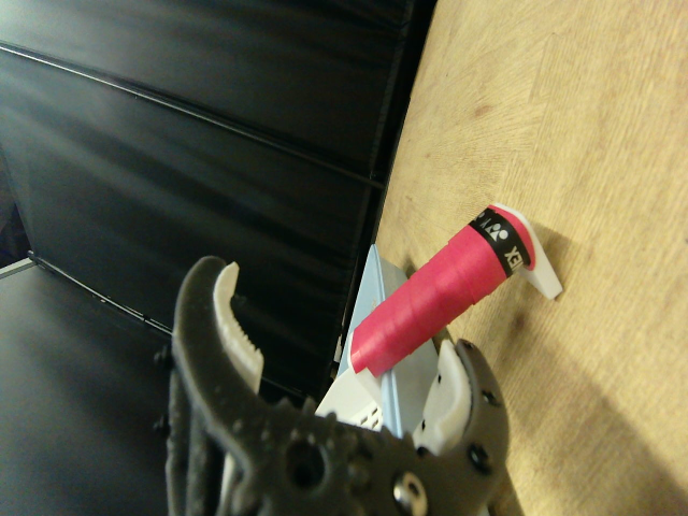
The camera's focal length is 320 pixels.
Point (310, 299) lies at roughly 0.97 m from the camera.
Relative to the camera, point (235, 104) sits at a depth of 0.84 m.
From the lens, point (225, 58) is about 0.81 m away.
